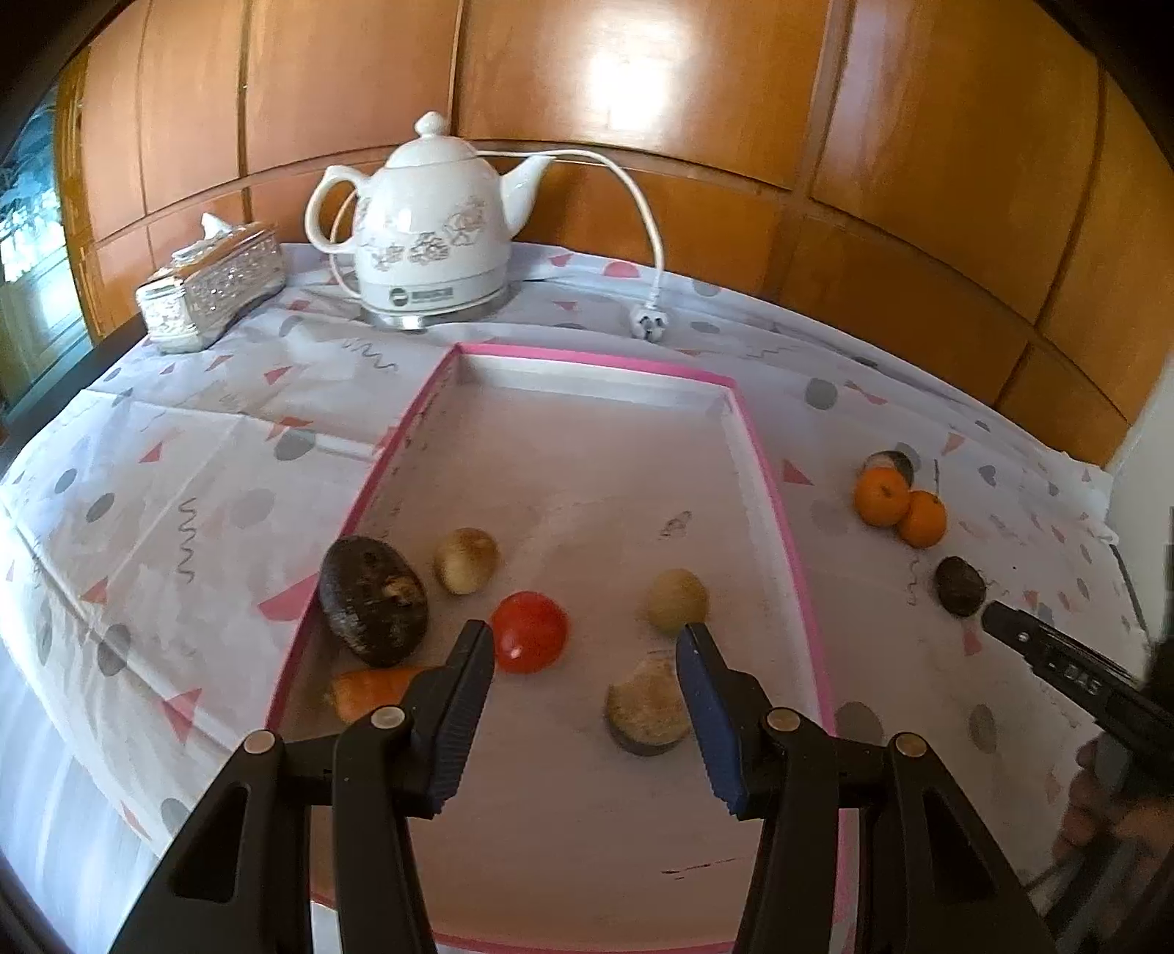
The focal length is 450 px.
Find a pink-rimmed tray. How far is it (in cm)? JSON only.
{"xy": [605, 472], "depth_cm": 24.3}
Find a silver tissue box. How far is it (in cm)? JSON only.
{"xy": [238, 276], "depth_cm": 34.0}
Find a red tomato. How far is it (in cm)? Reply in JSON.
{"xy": [527, 624], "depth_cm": 15.3}
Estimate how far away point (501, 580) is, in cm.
18.9
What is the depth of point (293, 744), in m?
0.07
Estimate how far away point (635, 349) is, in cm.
31.6
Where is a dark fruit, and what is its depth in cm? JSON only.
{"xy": [373, 597], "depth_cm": 13.8}
